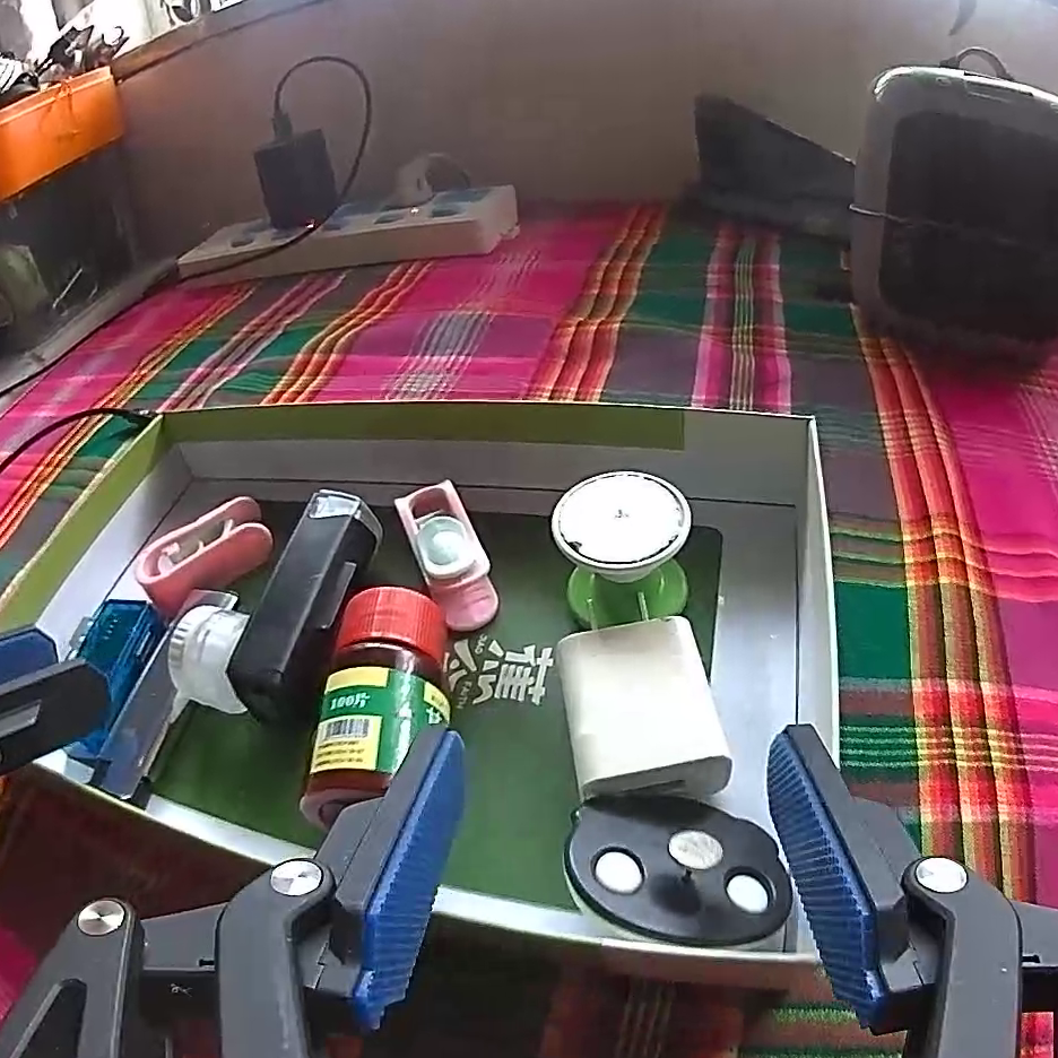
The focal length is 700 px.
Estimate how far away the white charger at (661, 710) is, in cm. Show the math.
Actual size: about 3.2 cm
Edges: (569, 728), (714, 701)
Apparent size = sqrt((714 - 569)^2 + (728 - 701)^2) = 147 px
Depth = focal length * actual size / apparent size = 700 * 3.2 / 147 = 15.2 cm
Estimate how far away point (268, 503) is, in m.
0.237
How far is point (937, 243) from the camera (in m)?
0.259
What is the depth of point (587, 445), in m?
0.210
